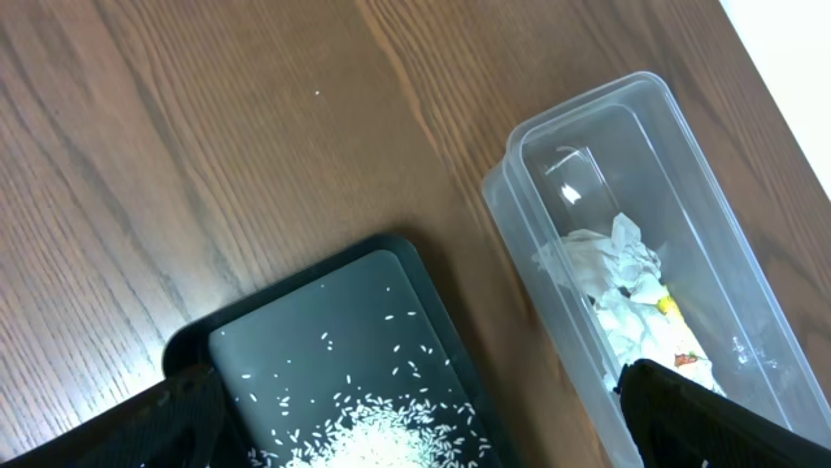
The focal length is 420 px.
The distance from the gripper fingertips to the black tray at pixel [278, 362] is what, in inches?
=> Right now, the black tray is 10.2 inches from the gripper tips.
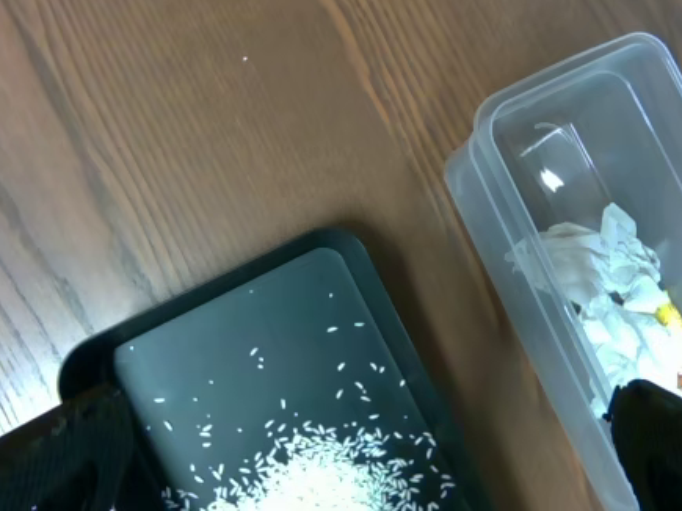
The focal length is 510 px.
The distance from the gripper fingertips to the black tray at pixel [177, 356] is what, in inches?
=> Right now, the black tray is 10.2 inches from the gripper tips.
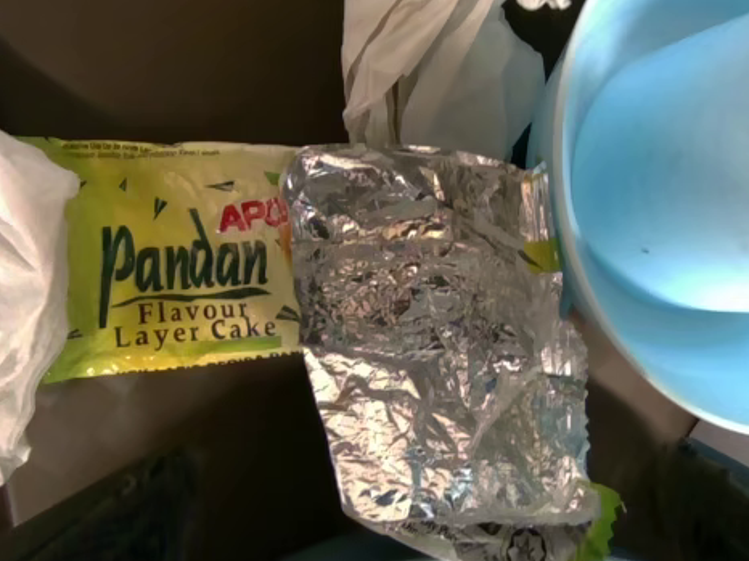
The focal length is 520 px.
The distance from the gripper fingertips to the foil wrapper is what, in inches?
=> Right now, the foil wrapper is 0.9 inches from the gripper tips.
